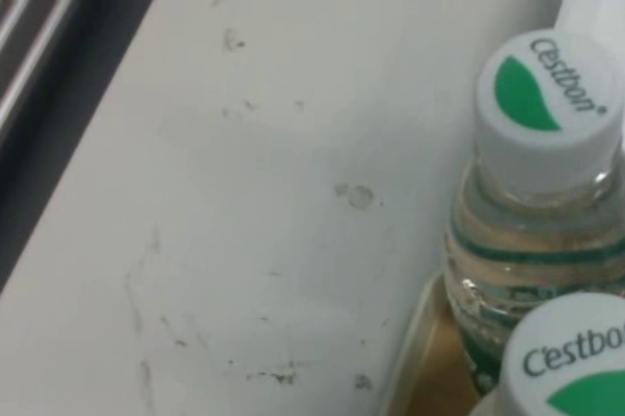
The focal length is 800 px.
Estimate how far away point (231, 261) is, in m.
0.38
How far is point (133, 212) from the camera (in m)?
0.40
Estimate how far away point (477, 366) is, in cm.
26.9
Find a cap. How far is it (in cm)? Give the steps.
Position in the image: (551, 86)
Endpoints: (550, 29), (550, 191)
Span in pixels = 191 - 29 = 162 px
Actual span ≈ 3.4 cm
Depth = focal length · actual span / span in pixels = 800 · 3.4 / 162 = 16.8 cm
